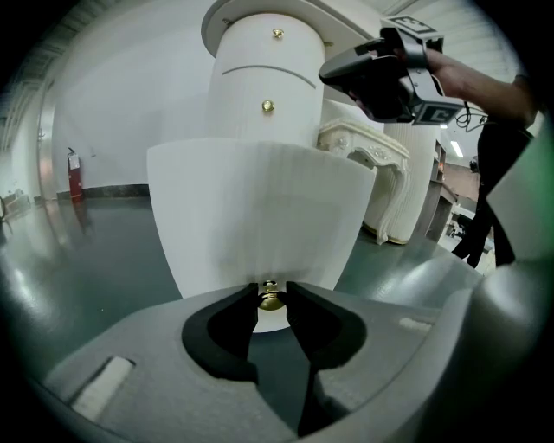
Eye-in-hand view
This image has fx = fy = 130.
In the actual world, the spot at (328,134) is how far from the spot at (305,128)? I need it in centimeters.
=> 11.7 centimeters
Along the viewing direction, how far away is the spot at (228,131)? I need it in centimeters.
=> 26.1 centimeters
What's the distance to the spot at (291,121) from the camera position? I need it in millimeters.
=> 268 millimeters
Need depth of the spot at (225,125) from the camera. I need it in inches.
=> 10.0 inches
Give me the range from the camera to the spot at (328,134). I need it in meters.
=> 0.357 meters
